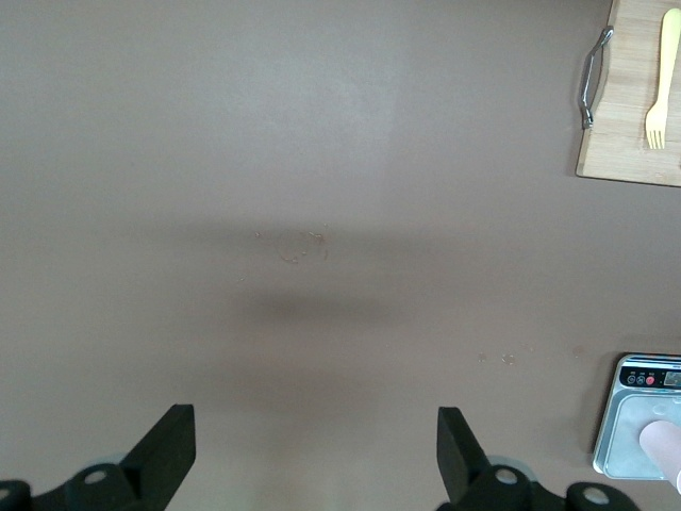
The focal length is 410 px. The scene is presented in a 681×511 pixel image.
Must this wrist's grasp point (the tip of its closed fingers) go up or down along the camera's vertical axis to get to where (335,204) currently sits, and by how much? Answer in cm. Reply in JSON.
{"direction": "up", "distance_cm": 13.4}

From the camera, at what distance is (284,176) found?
1.718 ft

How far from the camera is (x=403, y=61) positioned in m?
0.50

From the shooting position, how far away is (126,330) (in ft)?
1.84

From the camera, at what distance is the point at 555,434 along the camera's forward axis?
2.102 ft

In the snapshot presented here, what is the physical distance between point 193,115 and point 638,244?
62.0cm

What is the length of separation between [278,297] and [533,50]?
450 millimetres

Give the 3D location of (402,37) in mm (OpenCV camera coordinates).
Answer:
(71, -266, 491)

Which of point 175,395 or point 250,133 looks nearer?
point 250,133

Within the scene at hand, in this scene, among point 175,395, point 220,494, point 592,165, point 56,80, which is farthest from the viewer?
point 220,494

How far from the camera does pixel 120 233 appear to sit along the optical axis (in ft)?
1.74

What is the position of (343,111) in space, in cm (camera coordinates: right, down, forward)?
(-0.1, -18.4, 50.8)

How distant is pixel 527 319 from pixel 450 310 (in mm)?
115

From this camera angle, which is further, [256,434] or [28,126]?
[256,434]

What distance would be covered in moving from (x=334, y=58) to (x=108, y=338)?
474 millimetres

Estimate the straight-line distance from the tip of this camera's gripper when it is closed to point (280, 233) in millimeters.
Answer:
396

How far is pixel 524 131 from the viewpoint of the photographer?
525mm

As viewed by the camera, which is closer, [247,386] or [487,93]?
[487,93]

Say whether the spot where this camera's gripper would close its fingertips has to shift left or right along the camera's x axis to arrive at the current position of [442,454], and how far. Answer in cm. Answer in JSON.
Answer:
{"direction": "right", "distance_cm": 4.4}

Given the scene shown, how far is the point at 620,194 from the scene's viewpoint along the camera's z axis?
0.55m

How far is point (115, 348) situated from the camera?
567mm

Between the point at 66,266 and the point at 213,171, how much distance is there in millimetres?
233

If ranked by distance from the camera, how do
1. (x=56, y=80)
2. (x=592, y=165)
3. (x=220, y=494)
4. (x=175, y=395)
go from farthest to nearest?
(x=220, y=494)
(x=175, y=395)
(x=592, y=165)
(x=56, y=80)

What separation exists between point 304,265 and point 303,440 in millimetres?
272

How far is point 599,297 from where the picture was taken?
1.928 feet

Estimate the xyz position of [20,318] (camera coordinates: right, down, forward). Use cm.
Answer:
(-43.4, 7.9, 54.9)

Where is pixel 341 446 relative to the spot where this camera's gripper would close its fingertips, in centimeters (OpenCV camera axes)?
(0.6, 22.1, 46.1)
